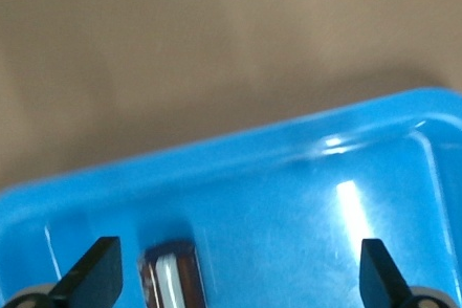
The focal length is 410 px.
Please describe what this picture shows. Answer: A blue plastic tray rests on a plain brownish surface, with a shiny dark brown object partly visible inside it and two black gripper fingers at the bottom of the view.
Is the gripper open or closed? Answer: The gripper is open.
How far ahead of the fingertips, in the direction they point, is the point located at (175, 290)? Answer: around 1.5 in
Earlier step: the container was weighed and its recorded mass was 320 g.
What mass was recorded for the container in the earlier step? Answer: The recorded mass was 320 g.
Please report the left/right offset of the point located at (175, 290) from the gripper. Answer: left: 1.4 in
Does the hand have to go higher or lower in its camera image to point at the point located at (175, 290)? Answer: down
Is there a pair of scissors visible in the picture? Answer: No, there is not.
